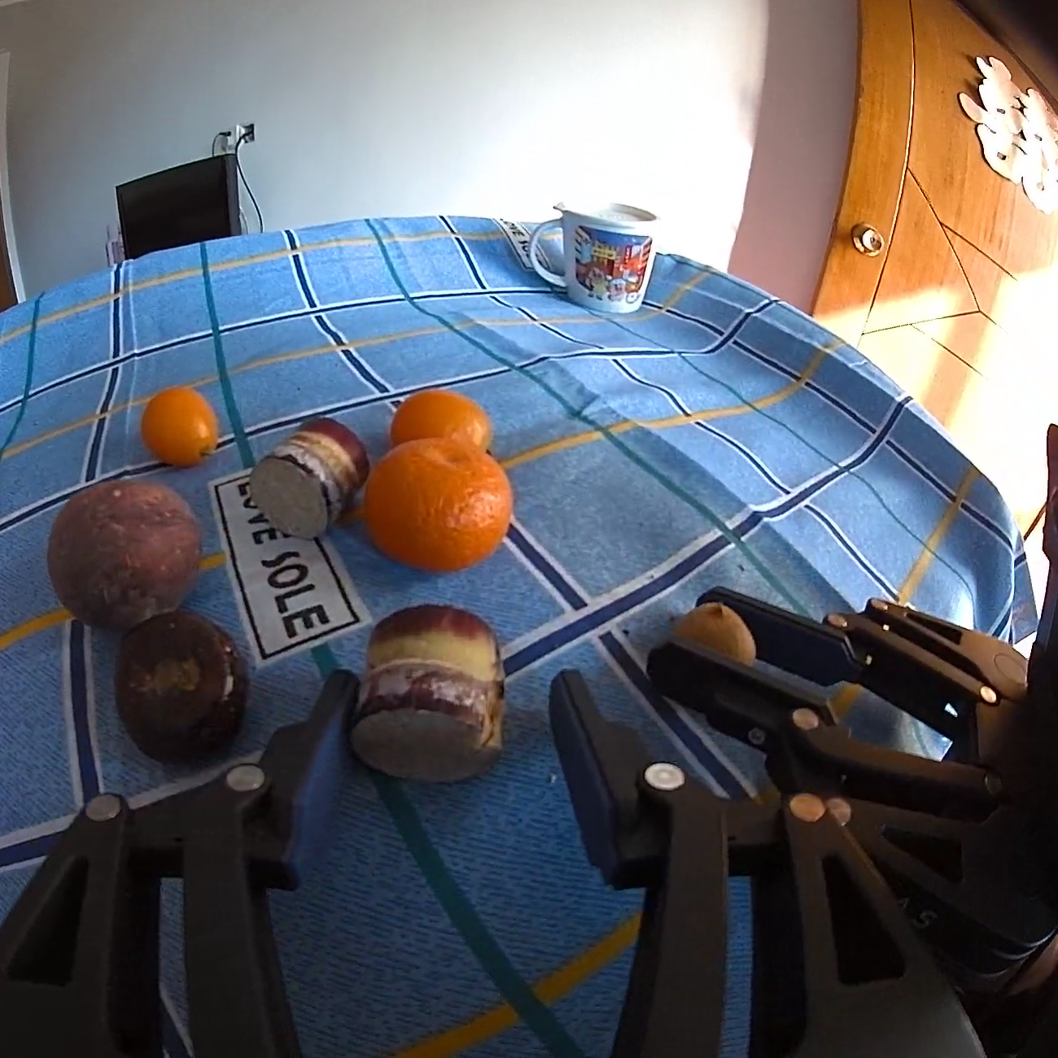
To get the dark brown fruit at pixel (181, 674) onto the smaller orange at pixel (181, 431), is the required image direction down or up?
Up.
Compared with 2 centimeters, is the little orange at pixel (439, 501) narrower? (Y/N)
N.
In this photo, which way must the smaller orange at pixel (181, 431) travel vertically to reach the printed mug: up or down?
Up.
